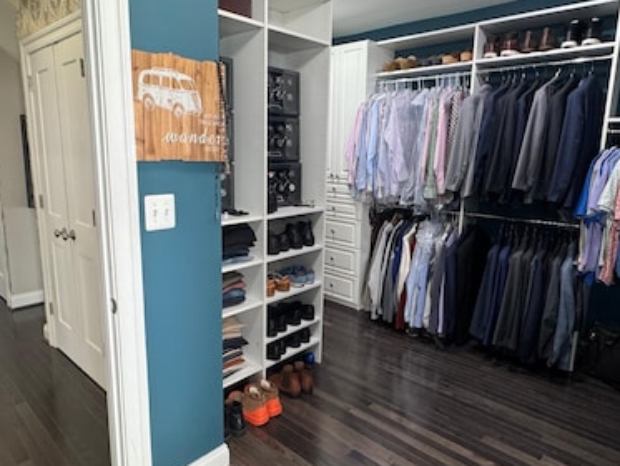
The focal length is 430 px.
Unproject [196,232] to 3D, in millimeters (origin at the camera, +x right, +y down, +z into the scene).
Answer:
(-458, -5, 1737)

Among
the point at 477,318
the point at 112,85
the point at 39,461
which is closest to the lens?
the point at 112,85

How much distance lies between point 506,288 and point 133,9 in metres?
2.64

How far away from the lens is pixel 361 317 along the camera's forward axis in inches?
149

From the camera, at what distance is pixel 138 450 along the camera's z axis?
163cm

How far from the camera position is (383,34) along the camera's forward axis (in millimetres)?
4087

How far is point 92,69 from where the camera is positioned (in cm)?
138

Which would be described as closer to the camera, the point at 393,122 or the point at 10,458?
the point at 10,458

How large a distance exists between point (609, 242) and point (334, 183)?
208 centimetres

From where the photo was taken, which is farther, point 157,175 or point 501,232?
point 501,232

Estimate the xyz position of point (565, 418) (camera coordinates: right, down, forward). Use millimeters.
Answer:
(1431, 1035, 2440)

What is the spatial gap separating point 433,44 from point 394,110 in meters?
0.83

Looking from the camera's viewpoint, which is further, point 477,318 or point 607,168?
point 477,318

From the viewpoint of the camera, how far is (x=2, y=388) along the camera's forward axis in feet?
8.40

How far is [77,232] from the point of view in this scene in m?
2.62

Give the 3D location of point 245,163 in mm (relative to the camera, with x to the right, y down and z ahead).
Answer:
(-359, -382, 2370)

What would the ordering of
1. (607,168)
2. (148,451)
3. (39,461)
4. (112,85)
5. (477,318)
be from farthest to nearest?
(477,318) → (607,168) → (39,461) → (148,451) → (112,85)

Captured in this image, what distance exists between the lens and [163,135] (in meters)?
1.54

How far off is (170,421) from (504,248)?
235 cm

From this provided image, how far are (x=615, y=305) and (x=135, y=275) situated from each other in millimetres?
3100

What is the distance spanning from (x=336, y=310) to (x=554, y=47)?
2579 millimetres

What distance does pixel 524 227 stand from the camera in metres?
3.09

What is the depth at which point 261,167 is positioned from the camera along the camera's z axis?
7.53ft
